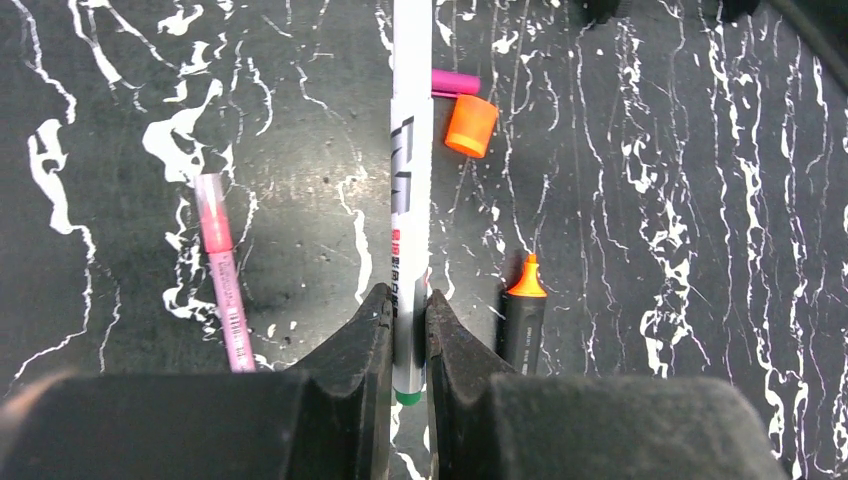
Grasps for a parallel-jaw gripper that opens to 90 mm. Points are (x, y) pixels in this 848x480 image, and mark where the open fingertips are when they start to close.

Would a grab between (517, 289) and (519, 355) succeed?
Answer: No

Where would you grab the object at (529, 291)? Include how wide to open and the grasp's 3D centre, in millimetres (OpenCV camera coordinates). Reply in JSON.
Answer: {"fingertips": [[489, 305], [549, 305]], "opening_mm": 48, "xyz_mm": [69, 41, 288]}

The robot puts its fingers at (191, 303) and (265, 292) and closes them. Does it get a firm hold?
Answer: Yes

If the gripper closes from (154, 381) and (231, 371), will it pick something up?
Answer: No

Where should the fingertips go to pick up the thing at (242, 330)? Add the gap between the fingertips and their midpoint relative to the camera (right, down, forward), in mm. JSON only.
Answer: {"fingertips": [[189, 278], [258, 266]], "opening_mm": 33, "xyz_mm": [-99, 14, 223]}

